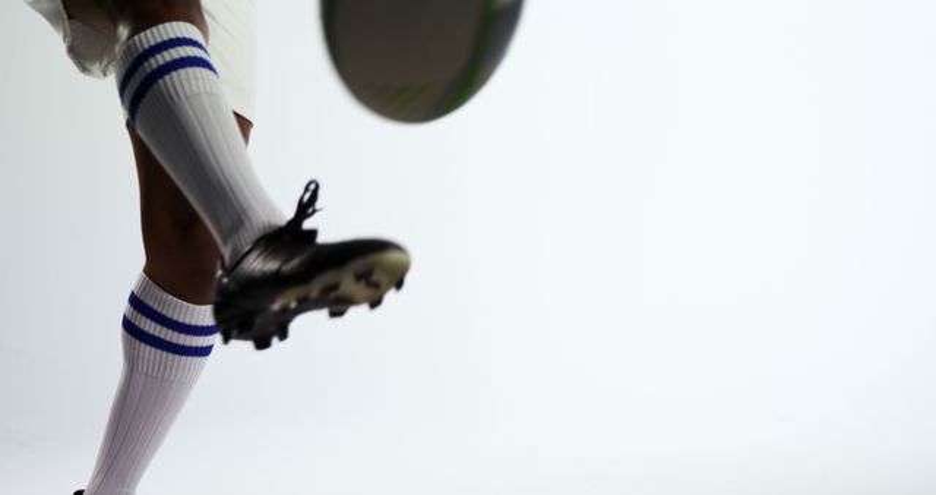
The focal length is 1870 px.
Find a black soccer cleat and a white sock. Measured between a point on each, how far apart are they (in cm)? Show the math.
Black soccer cleat: at (302, 278), depth ≈ 246.4 cm
White sock: at (193, 131), depth ≈ 269.0 cm
Gap in the image plane ≈ 27.3 cm
Depth gap = 269.0 − 246.4 = 22.6 cm
Total distance = √(gap in the image plane² + depth gap²) = √(27.3² + 22.6²) = 35.4 cm
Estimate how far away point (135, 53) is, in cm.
278.3
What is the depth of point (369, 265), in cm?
246.2
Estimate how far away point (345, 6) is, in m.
2.907
